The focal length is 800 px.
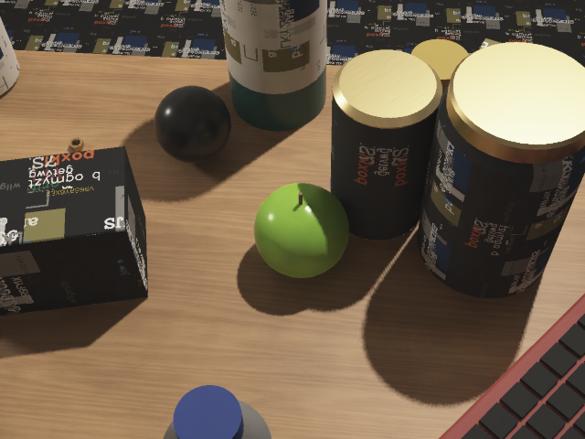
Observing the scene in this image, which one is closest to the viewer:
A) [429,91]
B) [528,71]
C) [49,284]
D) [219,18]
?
[528,71]

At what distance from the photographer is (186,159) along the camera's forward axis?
581 mm

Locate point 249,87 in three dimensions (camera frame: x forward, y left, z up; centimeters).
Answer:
(59.3, 3.2, 9.8)

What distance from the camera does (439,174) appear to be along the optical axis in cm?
46.7

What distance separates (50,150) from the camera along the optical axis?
2.024ft

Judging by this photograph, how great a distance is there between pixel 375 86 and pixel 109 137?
242 millimetres

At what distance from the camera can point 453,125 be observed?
1.429 feet

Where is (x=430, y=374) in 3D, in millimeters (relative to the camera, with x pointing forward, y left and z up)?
(497, -86, -96)

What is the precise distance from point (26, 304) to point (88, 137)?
0.157 meters

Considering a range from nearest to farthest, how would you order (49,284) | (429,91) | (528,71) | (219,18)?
(528,71), (429,91), (49,284), (219,18)

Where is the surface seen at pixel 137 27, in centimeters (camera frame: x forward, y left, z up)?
(195.3, 37.8, 46.8)

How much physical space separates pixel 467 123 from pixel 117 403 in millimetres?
268

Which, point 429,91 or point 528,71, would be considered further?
point 429,91

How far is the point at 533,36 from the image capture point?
189.6 cm

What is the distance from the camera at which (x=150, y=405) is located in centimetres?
49.0

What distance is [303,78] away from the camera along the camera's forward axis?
586 mm

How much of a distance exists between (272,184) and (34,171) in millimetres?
172

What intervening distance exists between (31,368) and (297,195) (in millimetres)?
201

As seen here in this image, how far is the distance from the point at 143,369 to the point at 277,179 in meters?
0.174

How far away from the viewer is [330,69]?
662 millimetres

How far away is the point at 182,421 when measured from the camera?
349 millimetres
